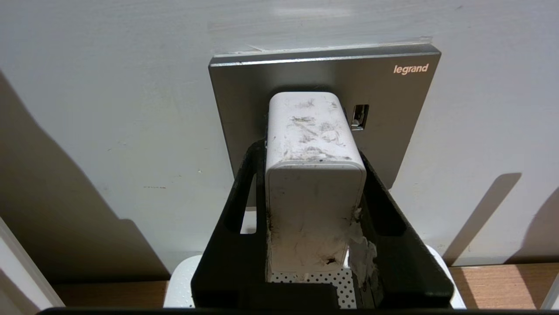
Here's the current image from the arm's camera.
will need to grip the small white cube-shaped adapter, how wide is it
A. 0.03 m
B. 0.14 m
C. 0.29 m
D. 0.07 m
A. 0.03 m
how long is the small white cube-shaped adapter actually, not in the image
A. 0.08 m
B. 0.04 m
A. 0.08 m
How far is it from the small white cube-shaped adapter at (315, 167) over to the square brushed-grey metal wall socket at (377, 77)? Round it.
0.05 m.
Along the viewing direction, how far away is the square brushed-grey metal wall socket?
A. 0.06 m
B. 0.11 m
B. 0.11 m
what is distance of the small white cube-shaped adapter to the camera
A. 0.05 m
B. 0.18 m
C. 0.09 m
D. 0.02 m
C. 0.09 m
